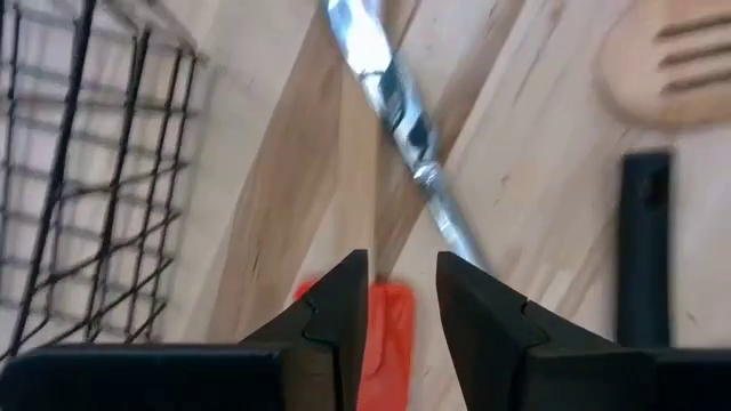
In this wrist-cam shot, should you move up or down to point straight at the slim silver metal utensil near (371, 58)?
Up
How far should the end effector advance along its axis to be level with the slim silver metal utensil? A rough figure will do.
About 9 centimeters
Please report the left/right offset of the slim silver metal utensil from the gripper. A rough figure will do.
1 centimeter left
